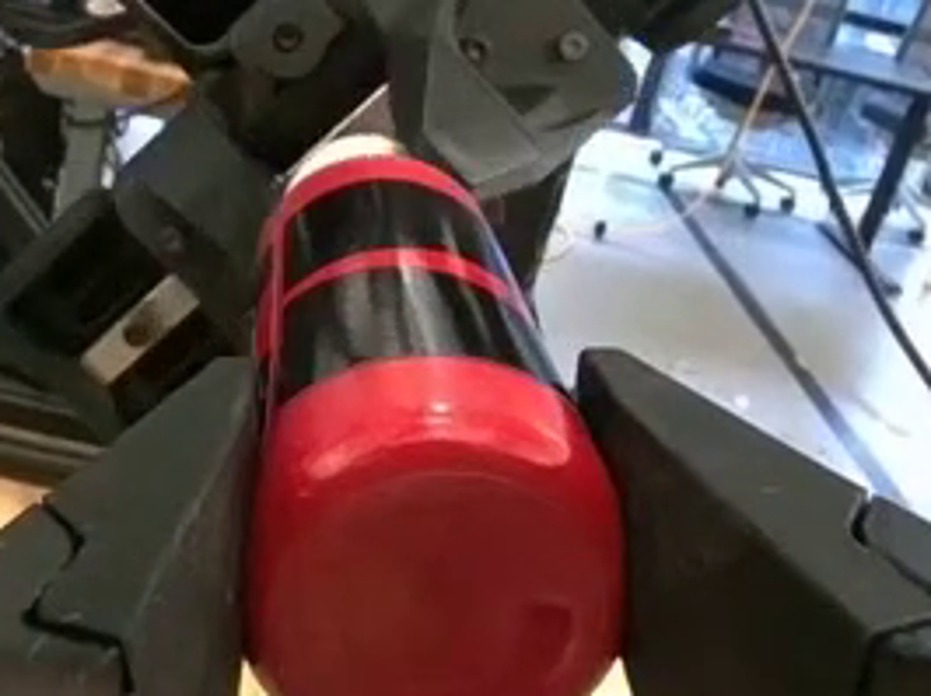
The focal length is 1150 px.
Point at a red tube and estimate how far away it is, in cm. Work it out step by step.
Position in the image: (435, 578)
Opposite edges: (264, 451), (593, 451)
Span in pixels = 593 - 264 = 329 px
True span ~ 2.6 cm
Depth = focal length * true span / span in pixels = 1150 * 2.6 / 329 = 9.1 cm
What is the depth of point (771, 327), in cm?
373.2
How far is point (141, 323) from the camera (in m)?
0.252
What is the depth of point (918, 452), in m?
3.102
